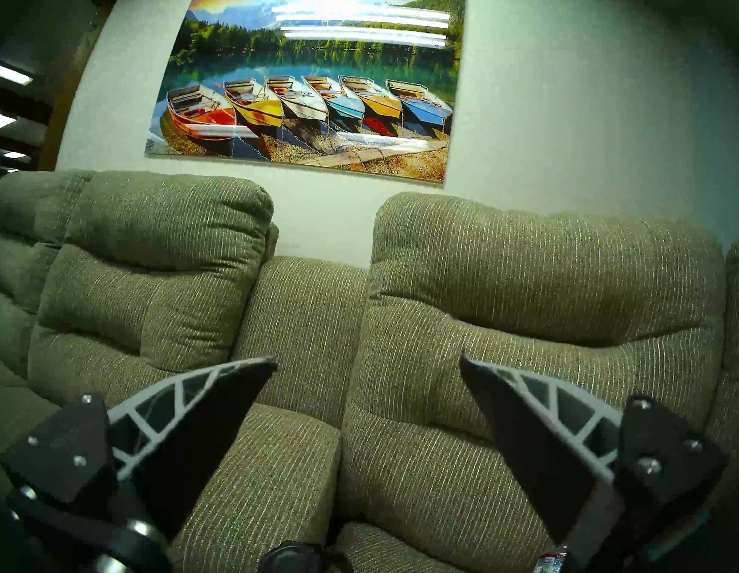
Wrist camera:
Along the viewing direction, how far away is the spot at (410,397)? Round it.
It's roughly 52 cm from the lens.
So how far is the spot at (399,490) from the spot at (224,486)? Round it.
Straight line: 29 cm.
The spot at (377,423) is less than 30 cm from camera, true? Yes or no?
no
